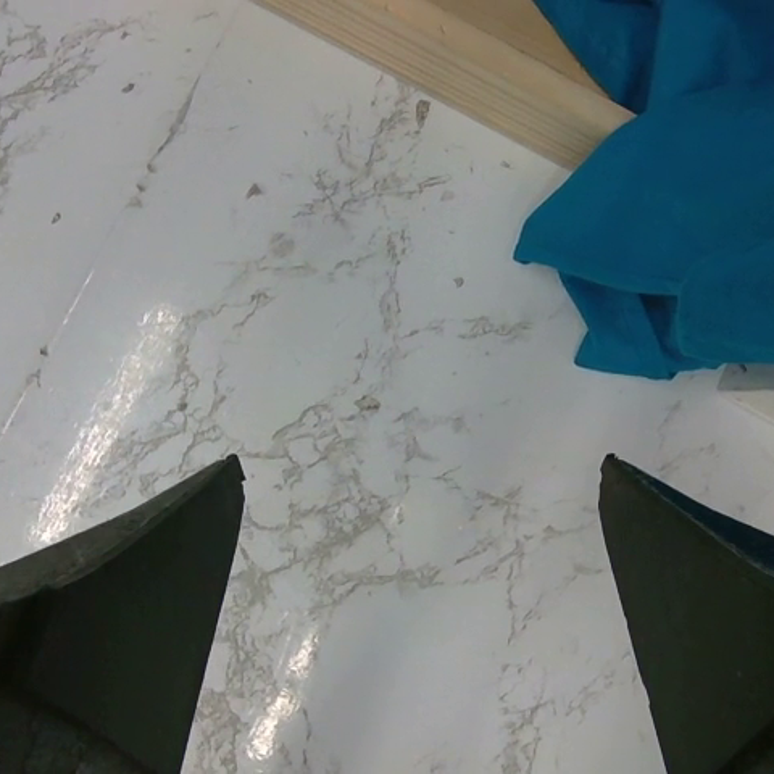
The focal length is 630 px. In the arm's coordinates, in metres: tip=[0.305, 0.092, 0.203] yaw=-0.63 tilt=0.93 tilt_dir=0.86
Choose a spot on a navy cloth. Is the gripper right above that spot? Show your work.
Navy cloth: at (758, 221)
Going straight down, the gripper lands at: (387, 449)
Gap right in the image: about 0.125 m
Gap up in the image: about 0.083 m
Image right, in the arm's axes = (cos(yaw), sin(yaw)) = (cos(-0.63), sin(-0.63)) = (0.808, -0.589)
Image up, in the arm's axes = (-sin(yaw), cos(yaw)) = (0.589, 0.808)
Move = gap right * image right + gap up * image up = 0.125 * (0.808, -0.589) + 0.083 * (0.589, 0.808) = (0.150, -0.007) m
New position = tip + move = (0.305, 0.092) + (0.150, -0.007) = (0.455, 0.085) m
Distance to move = sqrt(0.150^2 + (-0.007)^2) = 0.150 m
Lined up (within 0.02 m)? 0.150 >= 0.02, so no
